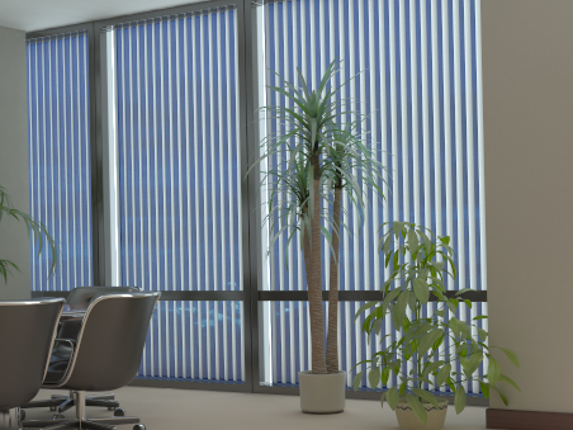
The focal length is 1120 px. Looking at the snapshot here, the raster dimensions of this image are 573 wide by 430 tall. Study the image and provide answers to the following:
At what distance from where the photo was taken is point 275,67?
337 inches

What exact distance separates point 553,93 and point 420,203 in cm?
173

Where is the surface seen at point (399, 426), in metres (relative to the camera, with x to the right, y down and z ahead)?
(0.67, 1.26, 6.63)

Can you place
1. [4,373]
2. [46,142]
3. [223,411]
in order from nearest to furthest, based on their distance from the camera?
[4,373] < [223,411] < [46,142]

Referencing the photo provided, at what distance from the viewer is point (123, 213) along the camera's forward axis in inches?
369

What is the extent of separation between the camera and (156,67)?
9.21 m

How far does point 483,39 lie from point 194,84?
2977 millimetres

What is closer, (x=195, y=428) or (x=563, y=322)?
(x=563, y=322)

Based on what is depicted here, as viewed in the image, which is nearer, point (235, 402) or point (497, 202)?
point (497, 202)

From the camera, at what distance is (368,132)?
7.69 m

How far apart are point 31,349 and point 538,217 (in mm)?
2946

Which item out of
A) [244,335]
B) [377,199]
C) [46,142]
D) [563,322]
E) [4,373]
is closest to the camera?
[4,373]

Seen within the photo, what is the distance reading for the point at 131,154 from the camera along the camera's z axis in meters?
9.34

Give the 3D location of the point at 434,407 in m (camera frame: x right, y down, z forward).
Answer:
(0.86, 1.13, 6.51)

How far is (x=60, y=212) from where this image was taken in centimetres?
968

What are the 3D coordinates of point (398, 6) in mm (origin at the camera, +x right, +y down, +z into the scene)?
(801, -1484, 8068)

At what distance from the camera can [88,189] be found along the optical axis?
952 centimetres

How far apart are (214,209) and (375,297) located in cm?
159

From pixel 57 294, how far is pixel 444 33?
13.2ft

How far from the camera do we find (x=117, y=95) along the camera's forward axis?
9341 mm

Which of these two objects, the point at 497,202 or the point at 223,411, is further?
the point at 223,411

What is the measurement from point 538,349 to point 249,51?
339 cm

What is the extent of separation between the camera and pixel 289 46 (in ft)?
28.0
